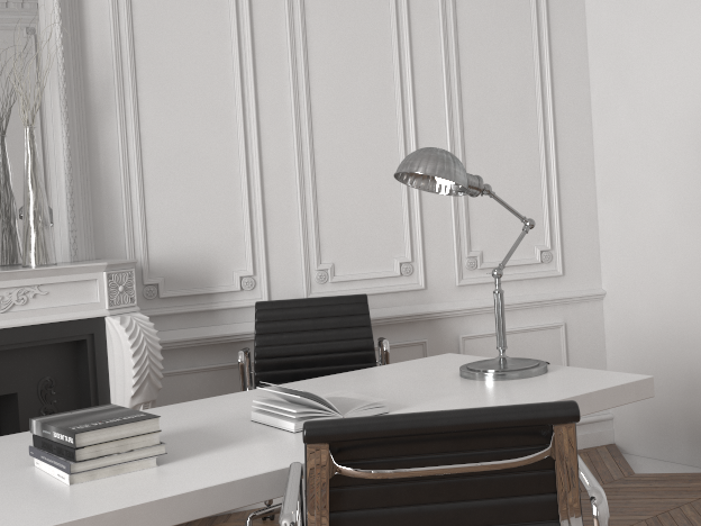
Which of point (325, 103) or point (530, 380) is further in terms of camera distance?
point (325, 103)

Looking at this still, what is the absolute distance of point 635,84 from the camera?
4746 millimetres

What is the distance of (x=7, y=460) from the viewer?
2.38 m

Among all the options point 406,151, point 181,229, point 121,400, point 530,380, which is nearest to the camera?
point 530,380

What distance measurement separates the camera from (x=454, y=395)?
2740 mm

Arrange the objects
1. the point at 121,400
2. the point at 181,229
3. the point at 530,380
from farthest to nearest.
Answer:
the point at 181,229, the point at 121,400, the point at 530,380

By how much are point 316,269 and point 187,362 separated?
2.28 ft

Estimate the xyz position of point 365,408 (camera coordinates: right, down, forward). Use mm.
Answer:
(40, 367, 2530)

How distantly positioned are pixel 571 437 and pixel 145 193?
2.91m

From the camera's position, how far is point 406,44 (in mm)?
4638

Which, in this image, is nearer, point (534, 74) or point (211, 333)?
point (211, 333)

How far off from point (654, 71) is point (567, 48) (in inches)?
19.3

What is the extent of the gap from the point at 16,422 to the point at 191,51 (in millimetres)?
1678

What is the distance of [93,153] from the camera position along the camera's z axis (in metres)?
4.21

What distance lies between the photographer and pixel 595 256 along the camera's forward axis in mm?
5020

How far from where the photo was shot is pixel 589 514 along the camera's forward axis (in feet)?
13.0

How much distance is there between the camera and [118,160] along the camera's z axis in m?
4.24

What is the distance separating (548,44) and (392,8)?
0.85m

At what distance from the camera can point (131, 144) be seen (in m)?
4.26

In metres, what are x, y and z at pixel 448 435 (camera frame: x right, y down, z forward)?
(0.17, 0.30, 1.73)

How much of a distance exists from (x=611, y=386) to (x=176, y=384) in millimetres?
2203

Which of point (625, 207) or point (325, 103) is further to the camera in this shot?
point (625, 207)

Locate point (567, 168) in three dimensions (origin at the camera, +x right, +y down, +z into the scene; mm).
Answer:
(1102, -481, 4954)
